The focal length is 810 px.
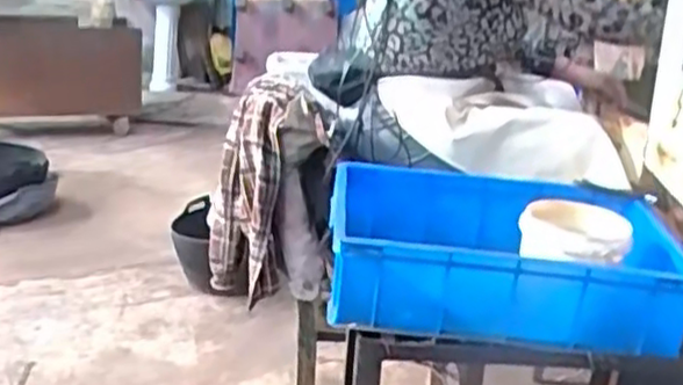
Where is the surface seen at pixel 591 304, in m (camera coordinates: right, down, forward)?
(0.354, 0.159, 1.165)

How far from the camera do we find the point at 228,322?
2733 mm

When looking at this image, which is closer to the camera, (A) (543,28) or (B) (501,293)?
(B) (501,293)

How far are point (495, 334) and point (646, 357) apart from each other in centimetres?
22.1

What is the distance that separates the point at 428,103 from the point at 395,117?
0.07m

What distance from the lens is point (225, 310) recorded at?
284.1 cm

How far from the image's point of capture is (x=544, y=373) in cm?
239.6

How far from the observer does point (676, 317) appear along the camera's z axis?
3.863ft

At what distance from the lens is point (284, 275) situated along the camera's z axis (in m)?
1.70

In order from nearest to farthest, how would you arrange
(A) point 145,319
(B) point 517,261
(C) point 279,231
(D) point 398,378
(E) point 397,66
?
(B) point 517,261
(E) point 397,66
(C) point 279,231
(D) point 398,378
(A) point 145,319

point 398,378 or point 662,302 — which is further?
point 398,378

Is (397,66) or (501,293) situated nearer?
(501,293)

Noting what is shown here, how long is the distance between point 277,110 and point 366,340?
0.49 m

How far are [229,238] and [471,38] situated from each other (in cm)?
63.7

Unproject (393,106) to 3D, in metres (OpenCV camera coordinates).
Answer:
(0.100, -0.168, 1.566)

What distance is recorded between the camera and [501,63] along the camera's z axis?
1680mm

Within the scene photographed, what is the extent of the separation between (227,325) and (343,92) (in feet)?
4.55

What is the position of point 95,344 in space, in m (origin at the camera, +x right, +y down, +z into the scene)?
(-0.791, 0.492, 2.566)

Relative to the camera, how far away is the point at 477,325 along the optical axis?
3.909 ft

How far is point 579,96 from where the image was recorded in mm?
1828

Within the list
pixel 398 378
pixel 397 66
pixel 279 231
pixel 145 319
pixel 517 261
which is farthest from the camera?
pixel 145 319

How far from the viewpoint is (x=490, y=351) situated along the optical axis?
1.23 meters

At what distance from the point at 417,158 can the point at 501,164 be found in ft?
0.59
